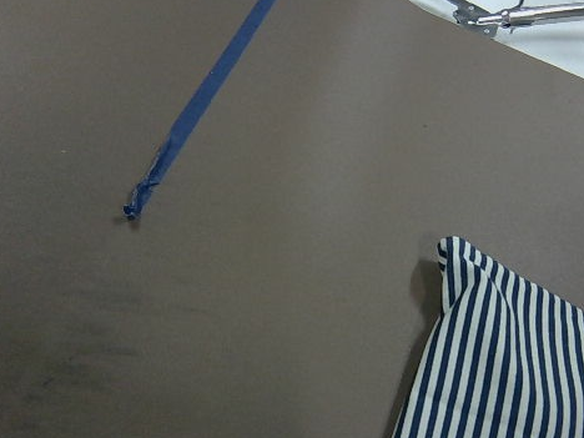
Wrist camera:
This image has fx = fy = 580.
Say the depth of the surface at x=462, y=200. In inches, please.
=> ~12.4 in
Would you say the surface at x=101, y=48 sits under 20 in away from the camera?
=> yes
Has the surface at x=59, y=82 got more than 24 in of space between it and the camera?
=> no
